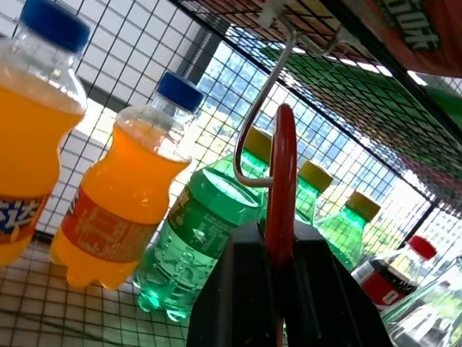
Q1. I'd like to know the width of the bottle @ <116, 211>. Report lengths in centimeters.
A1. 5.6 centimeters.

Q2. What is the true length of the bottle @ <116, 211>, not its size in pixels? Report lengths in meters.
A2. 0.160 meters.

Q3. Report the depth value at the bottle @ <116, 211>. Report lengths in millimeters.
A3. 217 millimeters.

